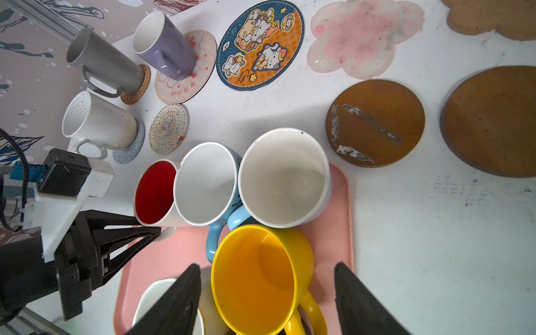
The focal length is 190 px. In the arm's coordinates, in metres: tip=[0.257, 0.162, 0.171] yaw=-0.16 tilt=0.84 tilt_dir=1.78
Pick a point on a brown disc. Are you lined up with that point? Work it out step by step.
Brown disc: at (375, 119)
Spot straight below the gripper: (299, 255)
Gap right in the picture ≈ 0.085 m
Gap up in the picture ≈ 0.143 m
Picture right, in the arm's axes = (cos(yaw), sin(yaw)) = (cos(-0.16), sin(-0.16)) = (0.987, -0.159)
Picture up, in the arm's axes = (-sin(yaw), cos(yaw)) = (0.159, 0.987)
Move = gap right * picture right + gap up * picture up = 0.085 * (0.987, -0.159) + 0.143 * (0.159, 0.987) = (0.107, 0.128) m
New position = tip + move = (0.257, 0.162) + (0.107, 0.128) = (0.364, 0.290) m
Distance to move = sqrt(0.107^2 + 0.128^2) = 0.167 m
Lined up (within 0.02 m)? 0.167 >= 0.02, so no
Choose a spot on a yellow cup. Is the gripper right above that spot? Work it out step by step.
Yellow cup: at (263, 265)
Spot straight below the gripper: (299, 255)
Gap right in the picture ≈ -0.067 m
Gap up in the picture ≈ -0.023 m
Picture right, in the arm's axes = (cos(yaw), sin(yaw)) = (cos(-0.16), sin(-0.16)) = (0.987, -0.159)
Picture up, in the arm's axes = (-sin(yaw), cos(yaw)) = (0.159, 0.987)
Move = gap right * picture right + gap up * picture up = -0.067 * (0.987, -0.159) + (-0.023) * (0.159, 0.987) = (-0.070, -0.012) m
New position = tip + move = (0.257, 0.162) + (-0.070, -0.012) = (0.187, 0.150) m
Distance to move = sqrt((-0.070)^2 + (-0.012)^2) = 0.071 m
Lined up (within 0.02 m)? 0.071 >= 0.02, so no
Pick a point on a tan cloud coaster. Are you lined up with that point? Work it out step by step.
Tan cloud coaster: at (475, 16)
Spot straight below the gripper: (299, 255)
Gap right in the picture ≈ 0.205 m
Gap up in the picture ≈ 0.247 m
Picture right, in the arm's axes = (cos(yaw), sin(yaw)) = (cos(-0.16), sin(-0.16)) = (0.987, -0.159)
Picture up, in the arm's axes = (-sin(yaw), cos(yaw)) = (0.159, 0.987)
Move = gap right * picture right + gap up * picture up = 0.205 * (0.987, -0.159) + 0.247 * (0.159, 0.987) = (0.242, 0.211) m
New position = tip + move = (0.257, 0.162) + (0.242, 0.211) = (0.499, 0.373) m
Distance to move = sqrt(0.242^2 + 0.211^2) = 0.321 m
Lined up (within 0.02 m)? 0.321 >= 0.02, so no
